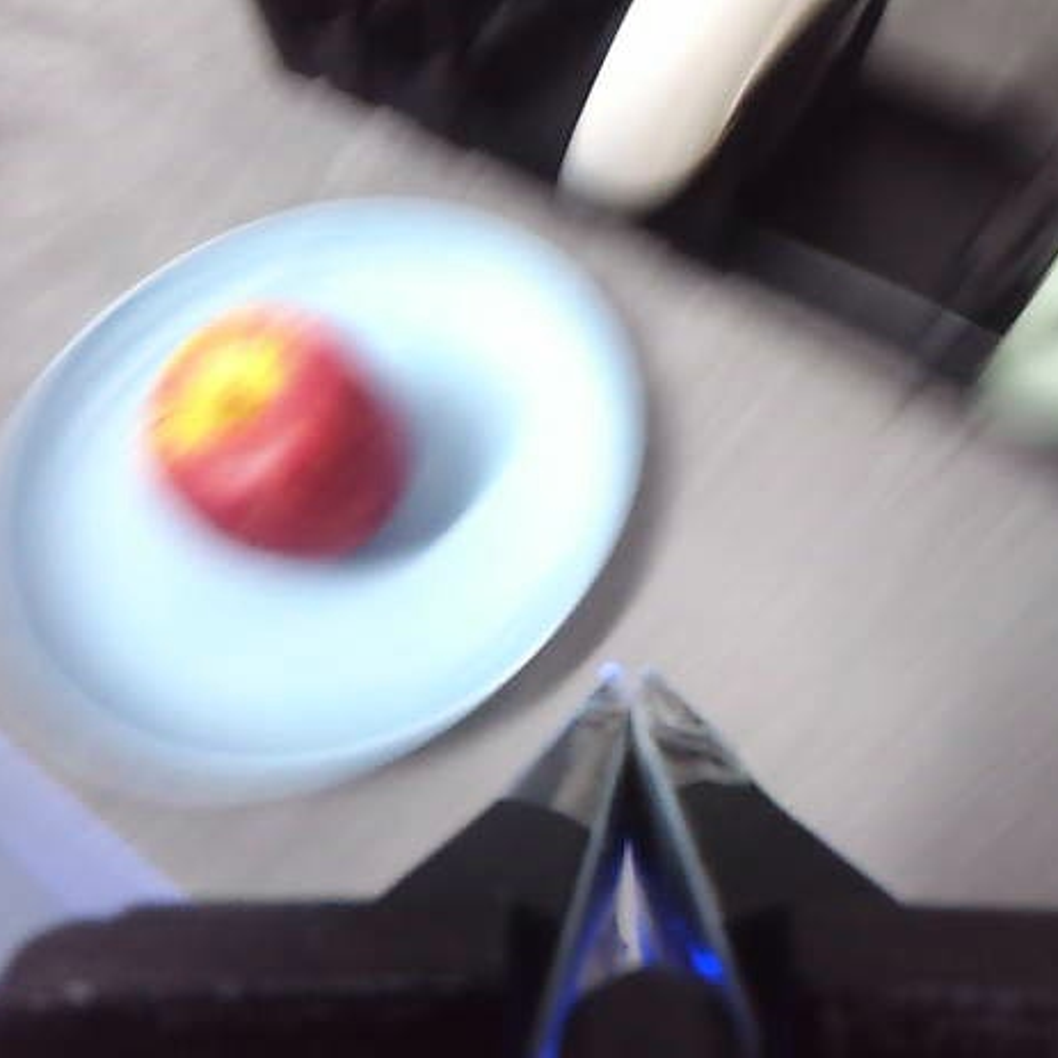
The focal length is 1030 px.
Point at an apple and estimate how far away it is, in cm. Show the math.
Location: (275, 435)
Edges: (195, 337), (362, 546)
Apparent span = sqrt((362 - 195)**2 + (546 - 337)**2) = 268 px
Real span ~ 7.4 cm
Distance = focal length * real span / apparent span = 1030 * 7.4 / 268 = 28.4 cm
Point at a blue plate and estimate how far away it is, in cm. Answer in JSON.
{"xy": [197, 668], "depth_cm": 31.0}
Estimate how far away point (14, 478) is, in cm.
32.8
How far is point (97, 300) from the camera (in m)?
0.39
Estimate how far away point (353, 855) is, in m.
0.29
